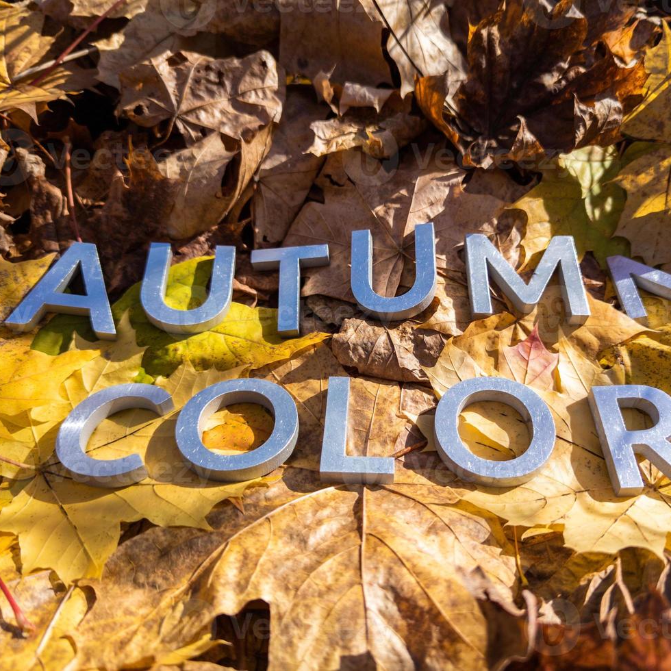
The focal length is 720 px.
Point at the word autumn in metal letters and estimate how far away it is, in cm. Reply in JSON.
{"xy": [339, 389], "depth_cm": 25.5}
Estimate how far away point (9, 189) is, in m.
0.313
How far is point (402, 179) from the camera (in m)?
0.310
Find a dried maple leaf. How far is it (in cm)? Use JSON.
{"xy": [574, 461], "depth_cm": 24.4}
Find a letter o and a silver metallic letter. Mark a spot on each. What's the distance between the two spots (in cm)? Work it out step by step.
Letter o: pixel (487, 466), depth: about 23.7 cm
Silver metallic letter: pixel (643, 439), depth: about 23.9 cm
Difference in the image plane: about 5.3 cm
Depth difference = 23.9 - 23.7 = 0.2 cm
Straight-line distance = sqrt(difference in the image plane^2 + depth difference^2) = sqrt(5.3^2 + 0.2^2) = 5.3 cm
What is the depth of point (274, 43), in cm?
33.4
